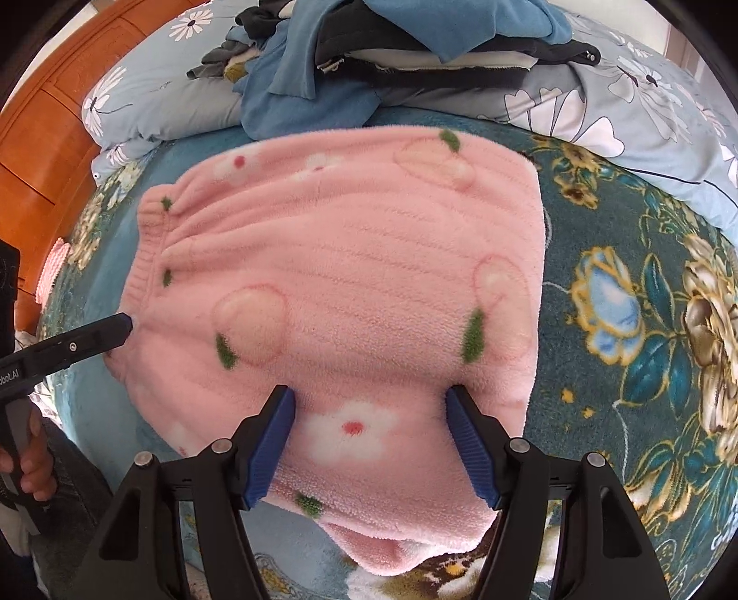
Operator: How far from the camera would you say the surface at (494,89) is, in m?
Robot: roughly 0.177 metres
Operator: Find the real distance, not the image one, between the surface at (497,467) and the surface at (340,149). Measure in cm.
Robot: roughly 16.5 centimetres
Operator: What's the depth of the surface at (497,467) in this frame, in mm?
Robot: roughly 63 millimetres
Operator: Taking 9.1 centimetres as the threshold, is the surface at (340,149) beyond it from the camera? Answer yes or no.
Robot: yes
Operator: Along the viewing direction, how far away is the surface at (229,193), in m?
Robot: roughly 0.156 metres
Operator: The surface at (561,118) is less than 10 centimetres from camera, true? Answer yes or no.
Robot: no
